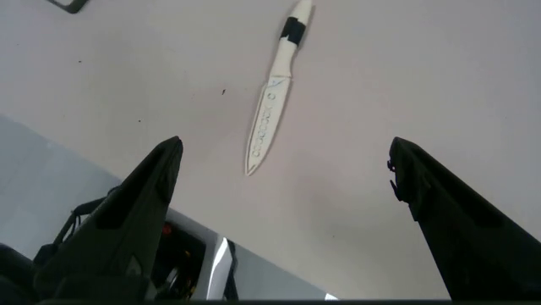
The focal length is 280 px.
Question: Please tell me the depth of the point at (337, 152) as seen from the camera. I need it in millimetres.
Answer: Around 262 mm.

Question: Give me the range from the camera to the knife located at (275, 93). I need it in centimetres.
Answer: About 26.7 cm.

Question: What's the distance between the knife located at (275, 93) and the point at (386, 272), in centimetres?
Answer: Around 19.5 cm.

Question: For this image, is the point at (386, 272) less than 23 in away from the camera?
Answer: Yes.

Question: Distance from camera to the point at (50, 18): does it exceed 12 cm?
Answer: Yes.

